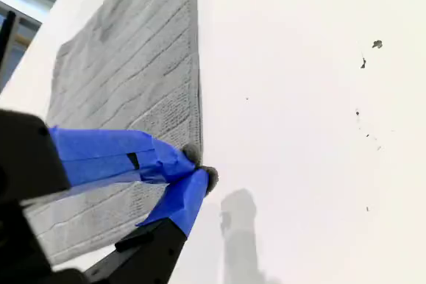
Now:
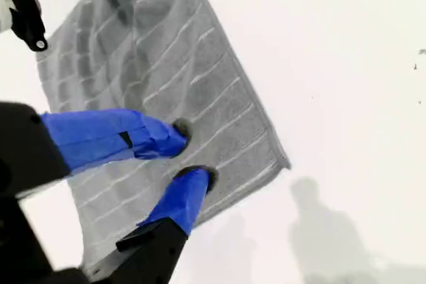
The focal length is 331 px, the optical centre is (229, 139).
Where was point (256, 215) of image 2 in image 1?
hidden
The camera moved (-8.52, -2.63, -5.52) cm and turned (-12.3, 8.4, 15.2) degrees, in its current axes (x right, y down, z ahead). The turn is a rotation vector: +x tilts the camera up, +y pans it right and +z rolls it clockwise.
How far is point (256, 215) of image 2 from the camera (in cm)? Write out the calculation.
In image 1: hidden, so can't triangulate
Estimated depth ≈ 25.6 cm
